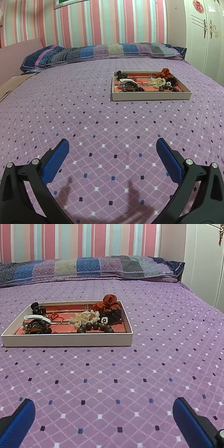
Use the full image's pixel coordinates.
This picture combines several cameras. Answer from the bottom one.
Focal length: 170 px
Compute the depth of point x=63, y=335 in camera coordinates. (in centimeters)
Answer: 37.1 cm
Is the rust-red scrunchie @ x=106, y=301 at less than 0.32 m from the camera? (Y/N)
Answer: N
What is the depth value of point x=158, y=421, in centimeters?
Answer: 21.1 cm
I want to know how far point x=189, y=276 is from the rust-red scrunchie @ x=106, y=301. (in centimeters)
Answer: 98.1 cm
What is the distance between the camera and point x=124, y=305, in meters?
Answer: 0.643 m
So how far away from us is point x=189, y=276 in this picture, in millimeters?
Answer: 1190 mm
